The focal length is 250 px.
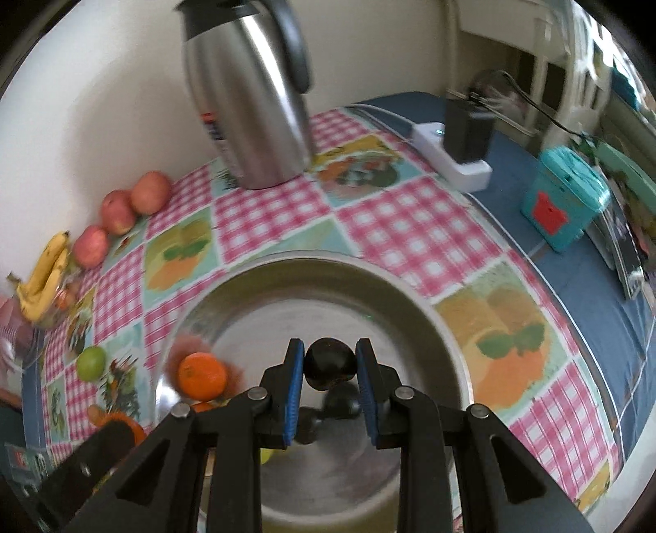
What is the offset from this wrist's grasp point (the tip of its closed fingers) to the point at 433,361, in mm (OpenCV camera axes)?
(69, 16, 21)

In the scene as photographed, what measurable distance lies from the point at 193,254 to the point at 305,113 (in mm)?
213

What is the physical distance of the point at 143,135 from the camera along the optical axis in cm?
27.7

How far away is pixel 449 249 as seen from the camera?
210mm

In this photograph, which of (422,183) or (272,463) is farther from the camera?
(422,183)

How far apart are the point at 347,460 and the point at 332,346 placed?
0.099 m

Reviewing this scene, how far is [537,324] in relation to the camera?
160 mm

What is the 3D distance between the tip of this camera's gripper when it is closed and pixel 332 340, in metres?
0.010

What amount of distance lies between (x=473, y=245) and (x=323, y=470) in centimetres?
23.0

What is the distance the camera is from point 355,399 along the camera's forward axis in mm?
148

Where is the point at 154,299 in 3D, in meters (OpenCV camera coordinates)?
(-0.202, 0.020, 0.244)

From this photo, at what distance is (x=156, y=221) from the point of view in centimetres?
31.9

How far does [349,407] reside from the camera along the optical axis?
0.146 meters

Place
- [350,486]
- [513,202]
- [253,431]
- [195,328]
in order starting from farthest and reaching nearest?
[513,202] > [195,328] > [350,486] > [253,431]

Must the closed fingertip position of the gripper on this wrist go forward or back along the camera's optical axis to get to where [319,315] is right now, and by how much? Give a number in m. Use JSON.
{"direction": "forward", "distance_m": 0.071}

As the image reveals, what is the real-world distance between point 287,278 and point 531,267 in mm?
232

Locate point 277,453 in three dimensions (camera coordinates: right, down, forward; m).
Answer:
(-0.037, 0.129, 0.155)

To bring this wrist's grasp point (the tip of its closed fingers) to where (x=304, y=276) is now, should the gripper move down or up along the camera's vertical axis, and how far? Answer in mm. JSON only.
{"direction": "up", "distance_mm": 41}

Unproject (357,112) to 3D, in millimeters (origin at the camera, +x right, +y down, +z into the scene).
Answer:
(52, -291, 360)

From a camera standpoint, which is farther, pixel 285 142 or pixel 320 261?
pixel 285 142

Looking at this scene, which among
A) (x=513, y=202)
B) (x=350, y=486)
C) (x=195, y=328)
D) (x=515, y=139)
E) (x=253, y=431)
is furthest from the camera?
(x=515, y=139)

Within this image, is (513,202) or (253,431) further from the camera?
(513,202)

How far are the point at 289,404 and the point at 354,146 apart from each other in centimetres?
32.7

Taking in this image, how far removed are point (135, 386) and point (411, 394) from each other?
0.907 feet

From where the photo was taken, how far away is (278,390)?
3.29 inches

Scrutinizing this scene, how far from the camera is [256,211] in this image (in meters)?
0.275

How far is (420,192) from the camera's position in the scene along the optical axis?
24.8cm
